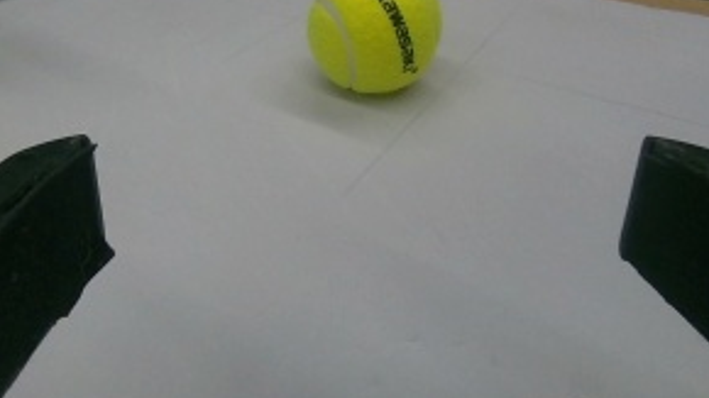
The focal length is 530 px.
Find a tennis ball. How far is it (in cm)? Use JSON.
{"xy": [372, 20], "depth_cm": 23.9}
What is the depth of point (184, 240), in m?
0.198
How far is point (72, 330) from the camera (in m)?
0.166
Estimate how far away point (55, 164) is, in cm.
7.5
